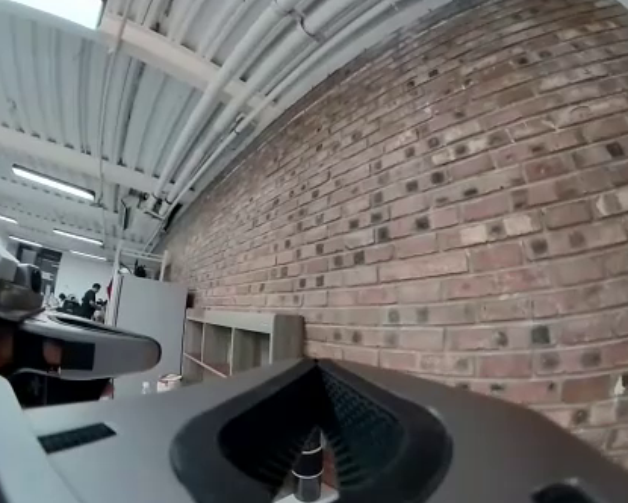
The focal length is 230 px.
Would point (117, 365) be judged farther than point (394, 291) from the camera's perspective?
No

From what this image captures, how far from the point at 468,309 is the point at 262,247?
891 mm

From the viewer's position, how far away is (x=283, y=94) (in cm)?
121.4

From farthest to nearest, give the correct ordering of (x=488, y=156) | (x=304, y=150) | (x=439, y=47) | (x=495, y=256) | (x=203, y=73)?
(x=203, y=73), (x=304, y=150), (x=439, y=47), (x=488, y=156), (x=495, y=256)

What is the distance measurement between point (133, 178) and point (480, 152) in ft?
11.034

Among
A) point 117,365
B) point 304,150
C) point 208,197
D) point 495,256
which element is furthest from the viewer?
point 208,197

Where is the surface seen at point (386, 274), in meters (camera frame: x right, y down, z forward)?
(0.200, 0.065, 0.615)

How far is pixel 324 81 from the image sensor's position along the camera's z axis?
109.0 centimetres

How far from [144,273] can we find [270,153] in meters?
1.930

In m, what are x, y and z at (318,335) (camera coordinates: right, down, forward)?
(0.015, 0.277, 0.733)

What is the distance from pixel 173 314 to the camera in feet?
4.964

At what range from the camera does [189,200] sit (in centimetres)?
259.7

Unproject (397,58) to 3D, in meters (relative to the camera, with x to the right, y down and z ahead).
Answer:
(0.342, -0.797, 0.751)

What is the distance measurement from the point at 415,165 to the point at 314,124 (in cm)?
63.6

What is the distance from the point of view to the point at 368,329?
2.014 feet

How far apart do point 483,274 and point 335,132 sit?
2.579 feet

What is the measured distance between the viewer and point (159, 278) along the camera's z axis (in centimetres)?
256.6

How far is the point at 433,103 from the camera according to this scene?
0.606 m

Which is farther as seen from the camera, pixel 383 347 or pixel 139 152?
pixel 139 152

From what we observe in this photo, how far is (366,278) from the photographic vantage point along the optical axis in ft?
2.155

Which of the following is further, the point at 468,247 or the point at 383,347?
the point at 383,347

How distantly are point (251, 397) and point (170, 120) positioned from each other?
2.432 m

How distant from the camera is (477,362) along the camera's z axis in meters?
0.404
